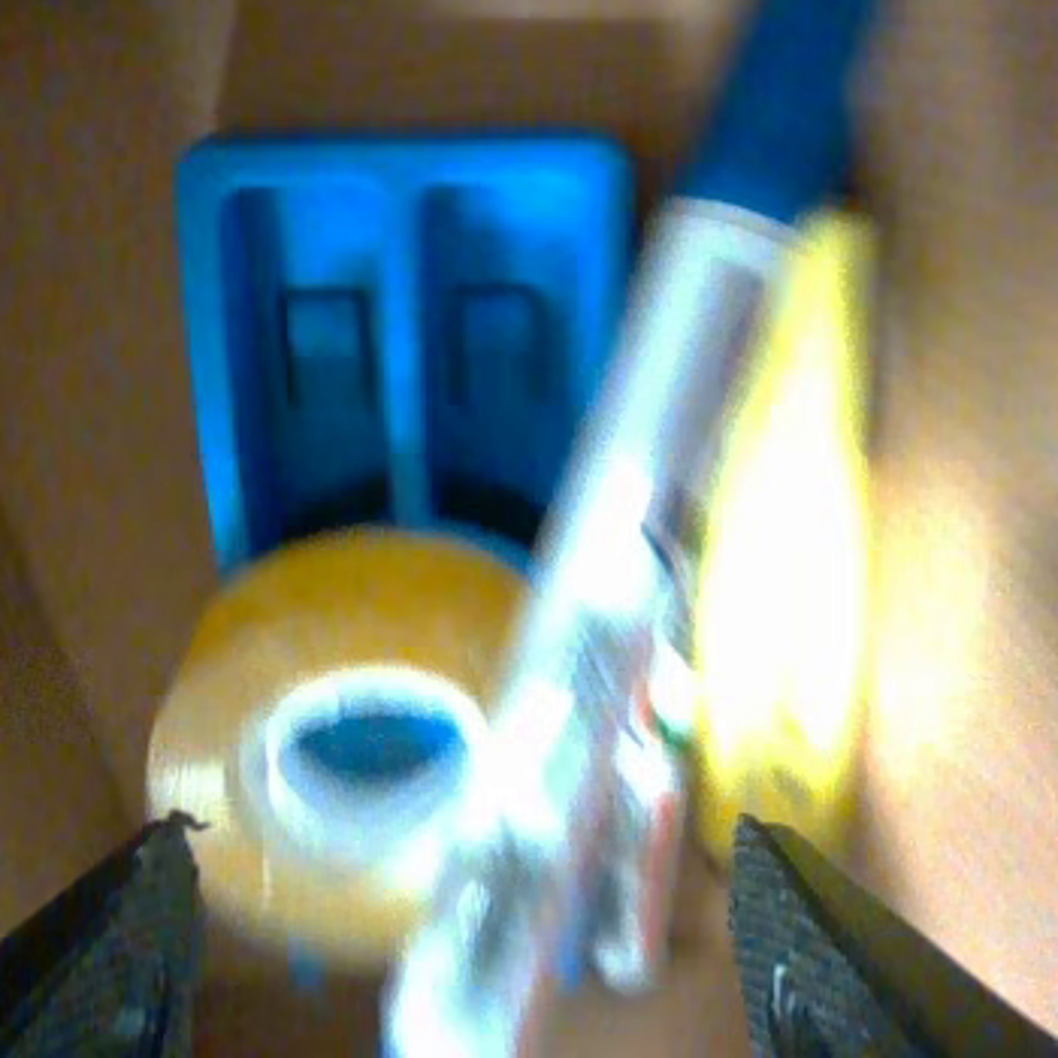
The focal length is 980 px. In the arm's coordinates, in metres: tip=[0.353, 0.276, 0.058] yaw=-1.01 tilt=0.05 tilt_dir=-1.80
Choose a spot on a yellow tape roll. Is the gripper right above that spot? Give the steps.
Yellow tape roll: pixel (355, 630)
Going straight down, the gripper lands at: (464, 702)
Offset right in the picture ≈ -0.013 m
Offset up in the picture ≈ 0.008 m
Picture right, in the arm's axes = (cos(yaw), sin(yaw)) = (cos(-1.01), sin(-1.01)) = (0.532, -0.847)
Picture up, in the arm's axes = (-sin(yaw), cos(yaw)) = (0.847, 0.532)
Move = offset right × picture right + offset up × picture up = -0.013 × (0.532, -0.847) + 0.008 × (0.847, 0.532) = (0.000, 0.015) m
New position = tip + move = (0.353, 0.276) + (0.000, 0.015) = (0.353, 0.291) m
Length of the move = √(0.000² + 0.015²) = 0.015 m
Lined up (within 0.02 m)? 0.015 < 0.02, so yes
